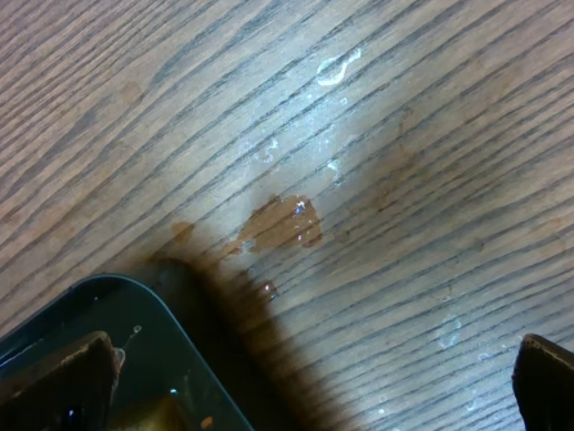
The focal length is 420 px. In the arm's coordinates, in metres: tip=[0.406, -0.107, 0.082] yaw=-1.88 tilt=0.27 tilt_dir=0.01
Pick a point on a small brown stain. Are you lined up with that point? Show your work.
Small brown stain: at (281, 225)
Spot straight below the gripper: (331, 247)
Gap right in the image ≈ -0.022 m
Gap up in the image ≈ 0.009 m
Image right, in the arm's axes = (cos(yaw), sin(yaw)) = (cos(-1.88), sin(-1.88)) = (-0.304, -0.953)
Image up, in the arm's axes = (-sin(yaw), cos(yaw)) = (0.953, -0.304)
Move = gap right × image right + gap up × image up = -0.022 × (-0.304, -0.953) + 0.009 × (0.953, -0.304) = (0.015, 0.018) m
New position = tip + move = (0.406, -0.107) + (0.015, 0.018) = (0.421, -0.089) m
Length of the move = √(0.015² + 0.018²) = 0.023 m
Lined up (within 0.02 m)? 0.023 ≥ 0.02, so no
